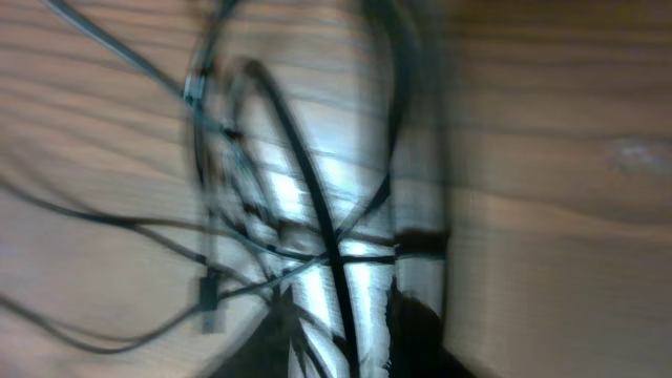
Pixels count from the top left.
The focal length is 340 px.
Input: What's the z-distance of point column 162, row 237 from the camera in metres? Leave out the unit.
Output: 0.212
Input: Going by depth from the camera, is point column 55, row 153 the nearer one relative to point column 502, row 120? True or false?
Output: false
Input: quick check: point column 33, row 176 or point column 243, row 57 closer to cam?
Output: point column 243, row 57
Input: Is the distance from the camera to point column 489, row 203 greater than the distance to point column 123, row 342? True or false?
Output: false
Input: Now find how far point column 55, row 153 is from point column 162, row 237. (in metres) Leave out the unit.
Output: 0.079
